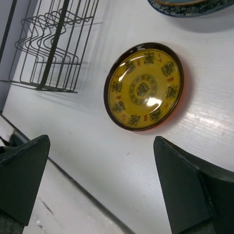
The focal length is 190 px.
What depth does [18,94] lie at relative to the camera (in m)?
0.631

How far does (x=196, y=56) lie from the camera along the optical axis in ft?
0.959

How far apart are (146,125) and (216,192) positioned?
0.784 ft

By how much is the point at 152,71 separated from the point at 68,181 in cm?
28.7

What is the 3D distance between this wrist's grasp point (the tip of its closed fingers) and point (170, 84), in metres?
0.191

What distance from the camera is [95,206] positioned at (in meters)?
0.358

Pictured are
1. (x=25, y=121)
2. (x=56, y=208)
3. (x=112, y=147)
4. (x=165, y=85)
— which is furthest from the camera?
(x=25, y=121)

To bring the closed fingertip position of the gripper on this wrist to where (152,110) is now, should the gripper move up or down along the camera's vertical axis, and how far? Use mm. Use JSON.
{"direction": "up", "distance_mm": 28}

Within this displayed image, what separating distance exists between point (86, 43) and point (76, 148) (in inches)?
9.81

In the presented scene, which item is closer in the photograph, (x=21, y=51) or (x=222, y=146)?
(x=222, y=146)

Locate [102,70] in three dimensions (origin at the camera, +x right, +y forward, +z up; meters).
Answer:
(-0.032, 0.408, 0.101)

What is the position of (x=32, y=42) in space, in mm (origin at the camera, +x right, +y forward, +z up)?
(-283, 624, 252)

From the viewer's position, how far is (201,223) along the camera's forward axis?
7.6 cm

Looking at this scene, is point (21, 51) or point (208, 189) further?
point (21, 51)

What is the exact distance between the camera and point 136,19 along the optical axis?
374 mm

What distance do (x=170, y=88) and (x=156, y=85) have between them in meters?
0.026

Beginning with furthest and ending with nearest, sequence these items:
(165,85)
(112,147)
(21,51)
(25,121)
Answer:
(21,51) → (25,121) → (112,147) → (165,85)

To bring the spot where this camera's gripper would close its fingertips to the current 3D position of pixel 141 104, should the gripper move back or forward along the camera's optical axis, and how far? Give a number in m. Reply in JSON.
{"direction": "forward", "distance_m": 0.177}

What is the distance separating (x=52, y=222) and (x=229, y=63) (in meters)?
0.457

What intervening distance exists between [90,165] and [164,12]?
0.989ft

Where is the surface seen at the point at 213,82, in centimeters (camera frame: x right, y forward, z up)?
(13.5, 27.3, 4.9)

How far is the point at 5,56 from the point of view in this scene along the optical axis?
0.666m

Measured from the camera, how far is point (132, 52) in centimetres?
34.3

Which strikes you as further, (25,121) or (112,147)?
(25,121)

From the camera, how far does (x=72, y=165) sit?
0.417 metres

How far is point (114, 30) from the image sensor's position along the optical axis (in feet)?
1.328

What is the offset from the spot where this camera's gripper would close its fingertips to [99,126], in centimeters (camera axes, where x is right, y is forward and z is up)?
(-2.4, 24.0, -0.1)
